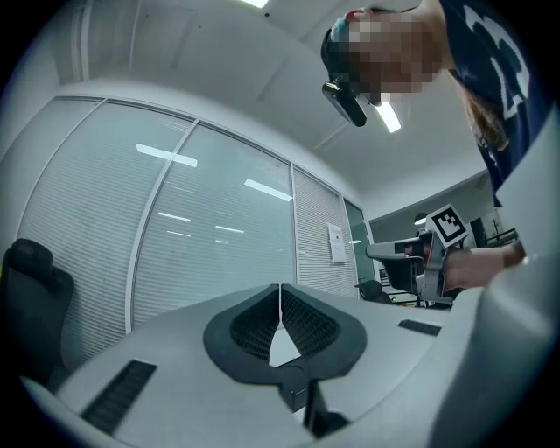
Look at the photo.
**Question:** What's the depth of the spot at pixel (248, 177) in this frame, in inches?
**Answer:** Approximately 42.7 in

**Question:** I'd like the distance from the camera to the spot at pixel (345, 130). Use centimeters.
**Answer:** Approximately 211.5 cm

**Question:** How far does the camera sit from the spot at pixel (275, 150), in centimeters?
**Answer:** Approximately 144.0 cm

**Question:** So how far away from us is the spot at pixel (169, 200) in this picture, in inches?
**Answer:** Approximately 26.2 in

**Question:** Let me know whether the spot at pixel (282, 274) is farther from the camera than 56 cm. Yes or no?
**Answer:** Yes

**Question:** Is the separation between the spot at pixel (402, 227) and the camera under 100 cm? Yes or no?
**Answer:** No

